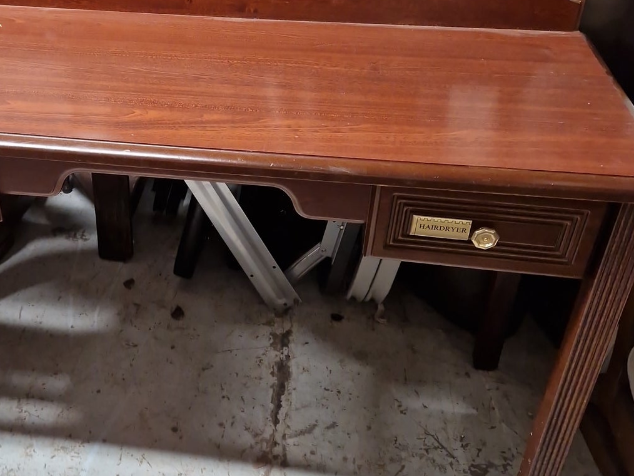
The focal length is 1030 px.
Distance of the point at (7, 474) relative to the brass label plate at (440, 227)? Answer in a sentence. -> It comes to 0.85 metres.
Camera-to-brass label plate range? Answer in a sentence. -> That's 1.32 metres.
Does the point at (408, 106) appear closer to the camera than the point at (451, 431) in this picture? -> Yep
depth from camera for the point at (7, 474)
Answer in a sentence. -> The point at (7, 474) sits about 1.71 metres away.
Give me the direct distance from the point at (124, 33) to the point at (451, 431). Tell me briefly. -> approx 0.88 metres
